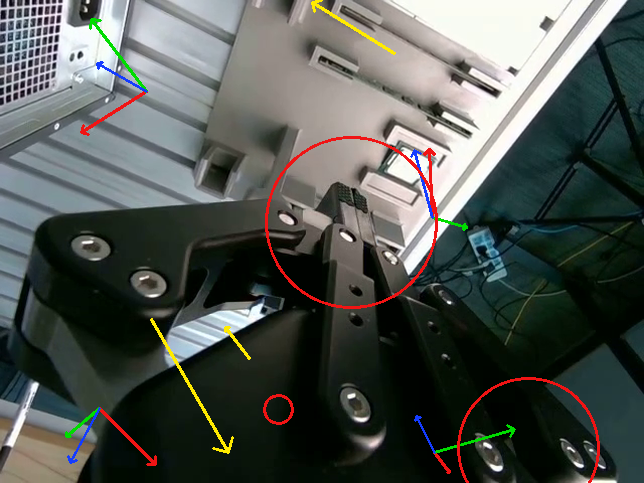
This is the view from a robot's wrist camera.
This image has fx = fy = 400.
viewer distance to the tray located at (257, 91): 0.33 m
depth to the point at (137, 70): 0.33 m
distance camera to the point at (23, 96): 0.25 m
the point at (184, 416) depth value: 0.06 m
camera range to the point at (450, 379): 0.08 m
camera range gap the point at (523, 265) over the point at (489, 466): 1.34 m
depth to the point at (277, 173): 0.27 m
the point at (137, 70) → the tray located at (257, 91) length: 0.10 m
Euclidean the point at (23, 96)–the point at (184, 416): 0.28 m
